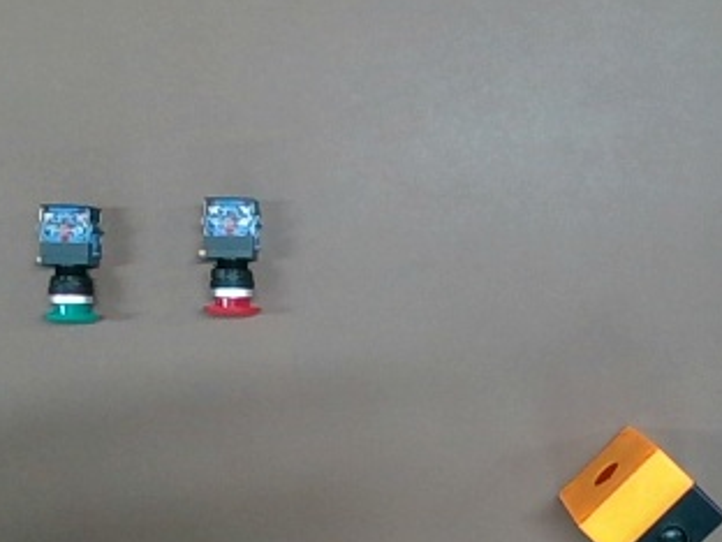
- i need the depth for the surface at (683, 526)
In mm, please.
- 553 mm
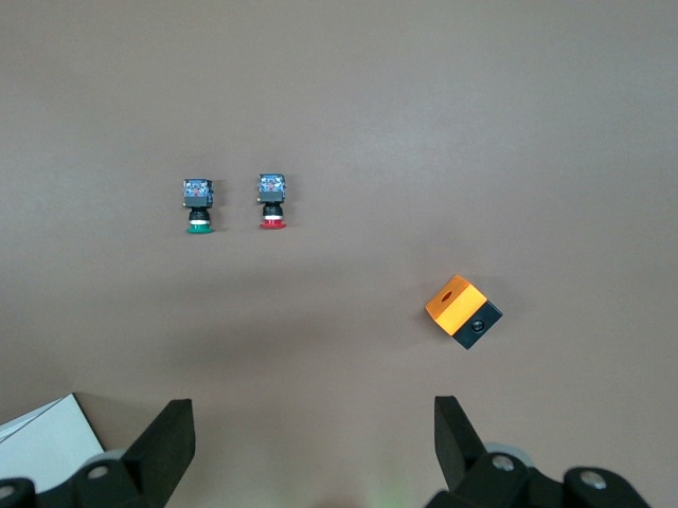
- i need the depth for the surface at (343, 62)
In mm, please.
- 591 mm
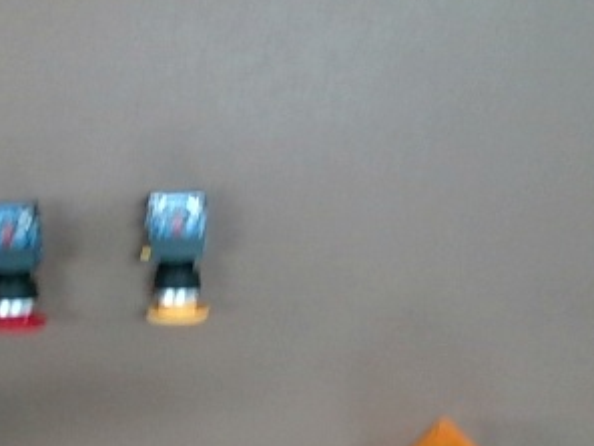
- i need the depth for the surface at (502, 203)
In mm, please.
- 520 mm
